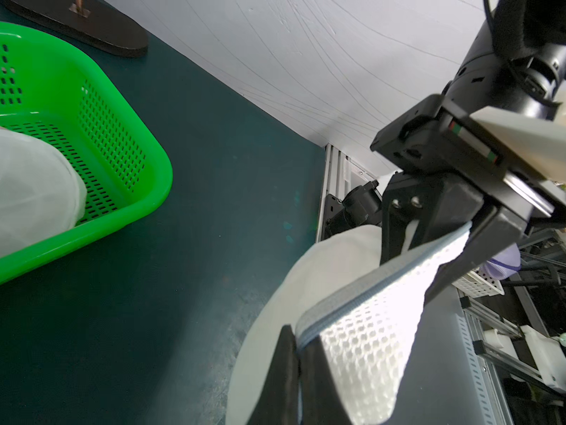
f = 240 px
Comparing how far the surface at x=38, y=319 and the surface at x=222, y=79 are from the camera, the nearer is the surface at x=38, y=319.
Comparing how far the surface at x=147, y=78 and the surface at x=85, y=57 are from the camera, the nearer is the surface at x=85, y=57.
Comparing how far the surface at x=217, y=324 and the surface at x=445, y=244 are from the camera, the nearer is the surface at x=445, y=244.
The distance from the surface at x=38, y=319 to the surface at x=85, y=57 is 28.9 centimetres.
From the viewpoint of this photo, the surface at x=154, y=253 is 33.5 centimetres away.
